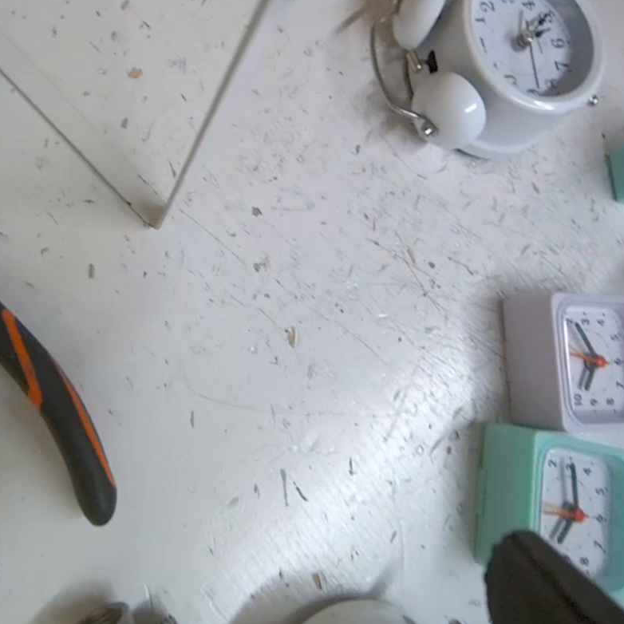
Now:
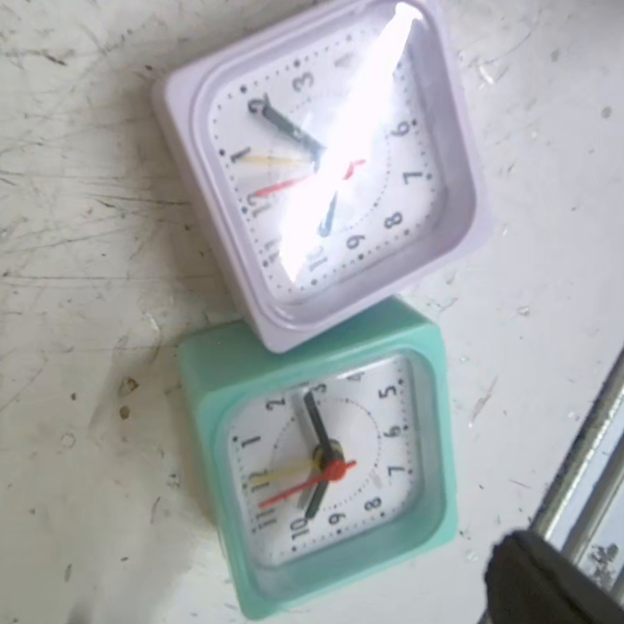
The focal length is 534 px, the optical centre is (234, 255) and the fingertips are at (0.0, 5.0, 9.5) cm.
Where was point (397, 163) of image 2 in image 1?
[615, 376]
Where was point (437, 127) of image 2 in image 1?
out of view
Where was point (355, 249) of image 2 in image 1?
[593, 406]
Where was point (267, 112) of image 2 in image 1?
[577, 325]
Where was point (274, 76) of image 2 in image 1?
[576, 313]
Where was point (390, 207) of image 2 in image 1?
[610, 394]
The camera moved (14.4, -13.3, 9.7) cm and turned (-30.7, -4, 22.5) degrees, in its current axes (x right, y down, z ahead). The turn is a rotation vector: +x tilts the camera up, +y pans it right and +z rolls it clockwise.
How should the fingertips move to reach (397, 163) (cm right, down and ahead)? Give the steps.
In image 1: (615, 376)
Lens distortion: small
With the camera's turn undone = (615, 376) rotated by (30.7, 4, -22.5) degrees = (679, -108)
Disparity in x = 679 − 397 = 282 px
Pixels from centre = 679 − 234 = 445 px
Depth = (focal length × move right − pixels from centre × move ahead) / disparity = (534 × 14.4 − 445 × 9.7) / 282 = (7689.6 − 4316.5) / 282 = 3373.1 / 282 = 12.0 cm
Right of the camera ≈ 3.7 cm
Down from the camera ≈ -1.9 cm
From the fingertips = (right, down, depth) − fingertips = (3.7, -1.9, 12.0) − (0.0, 5.0, 9.5) = (3.7, -6.9, 2.5) cm
Is that point where the fingertips would close? no
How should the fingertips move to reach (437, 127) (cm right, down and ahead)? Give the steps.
In image 1: out of view, so can't triangulate
Depth ≈ 12.1 cm
Right of the camera ≈ 4.6 cm
Down from the camera ≈ -2.7 cm
From the fingertips = (right, down, depth) − fingertips = (4.6, -2.7, 12.1) − (0.0, 5.0, 9.5) = (4.6, -7.7, 2.6) cm
Is that point where the fingertips would close? no
